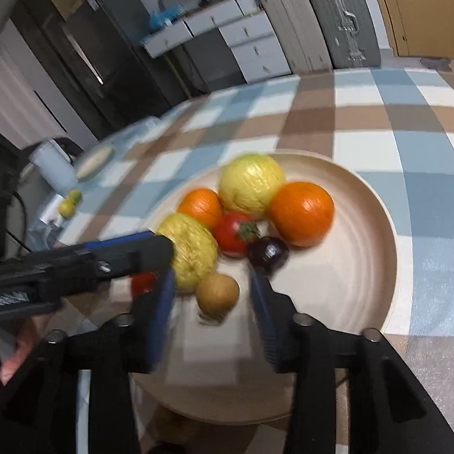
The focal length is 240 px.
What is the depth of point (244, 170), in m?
0.168
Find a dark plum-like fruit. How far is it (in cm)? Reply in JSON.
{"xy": [268, 254], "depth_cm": 14.3}
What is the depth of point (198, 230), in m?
0.160
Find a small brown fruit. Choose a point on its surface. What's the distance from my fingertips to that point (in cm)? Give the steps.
Where the fingertips would meet: pixel (214, 282), depth: about 12.9 cm
Small brown fruit: pixel (217, 295), depth: about 13.5 cm
Forward = object depth - fingertip depth = 13.5 - 12.9 = 0.6 cm
Right of the fingertips: about 0.2 cm
Down from the fingertips: about 0.9 cm
Distance = sqrt(forward^2 + right^2 + down^2) = sqrt(0.6^2 + 0.2^2 + 0.9^2) = 1.1 cm
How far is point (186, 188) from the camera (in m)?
0.227
